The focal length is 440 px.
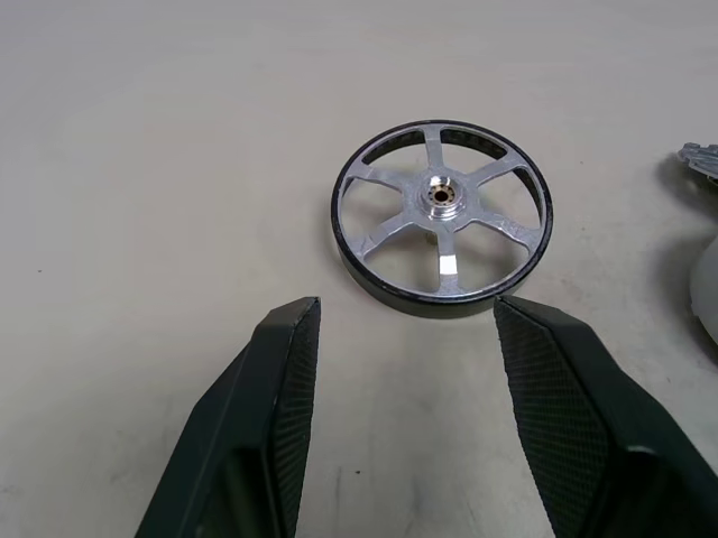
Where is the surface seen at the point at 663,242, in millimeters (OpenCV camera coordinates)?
(124, -11, 178)

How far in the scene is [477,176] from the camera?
16.2 centimetres

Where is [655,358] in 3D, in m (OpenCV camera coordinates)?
(0.100, 0.030, 0.147)

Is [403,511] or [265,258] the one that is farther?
[265,258]

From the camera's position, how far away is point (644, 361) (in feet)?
0.478

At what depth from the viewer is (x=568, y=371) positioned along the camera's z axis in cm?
6.8

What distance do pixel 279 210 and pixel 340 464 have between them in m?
0.105

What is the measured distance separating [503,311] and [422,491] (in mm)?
55

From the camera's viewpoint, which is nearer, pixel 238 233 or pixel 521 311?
pixel 521 311

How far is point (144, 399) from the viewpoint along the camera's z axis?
13.6cm

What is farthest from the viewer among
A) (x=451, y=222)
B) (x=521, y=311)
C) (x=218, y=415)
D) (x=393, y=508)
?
(x=451, y=222)

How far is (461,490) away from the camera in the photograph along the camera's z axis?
0.119 m

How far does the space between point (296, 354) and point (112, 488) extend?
0.079 m

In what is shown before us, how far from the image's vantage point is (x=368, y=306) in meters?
0.159

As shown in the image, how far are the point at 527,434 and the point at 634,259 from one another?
0.374ft

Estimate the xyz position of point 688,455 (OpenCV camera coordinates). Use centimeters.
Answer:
(4.3, 2.5, 5.7)

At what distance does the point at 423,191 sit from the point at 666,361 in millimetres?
101

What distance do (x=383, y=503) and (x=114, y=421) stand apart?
83 millimetres

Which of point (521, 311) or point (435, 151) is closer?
point (521, 311)

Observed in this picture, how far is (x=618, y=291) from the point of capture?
16.2 cm

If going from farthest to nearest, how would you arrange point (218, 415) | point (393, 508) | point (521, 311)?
point (393, 508)
point (521, 311)
point (218, 415)

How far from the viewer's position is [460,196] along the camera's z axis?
0.156m

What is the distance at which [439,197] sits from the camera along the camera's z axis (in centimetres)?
16.1
